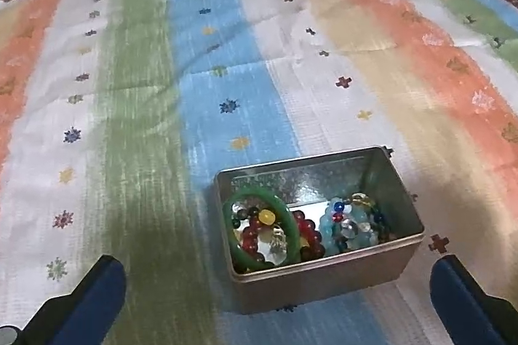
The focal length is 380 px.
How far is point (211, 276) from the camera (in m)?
0.29
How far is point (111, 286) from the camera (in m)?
0.10
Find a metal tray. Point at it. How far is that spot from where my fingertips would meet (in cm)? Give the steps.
Where the fingertips would meet: at (276, 254), depth ≈ 13.1 cm
Metal tray: at (306, 184), depth ≈ 32.3 cm
Forward = object depth - fingertip depth = 32.3 - 13.1 = 19.2 cm
Right of the fingertips ≈ 2.5 cm
Down from the fingertips ≈ -1.0 cm
Total distance = √(forward² + right² + down²) = √(19.2² + 2.5² + (-1.0)²) = 19.4 cm
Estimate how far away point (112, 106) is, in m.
0.43
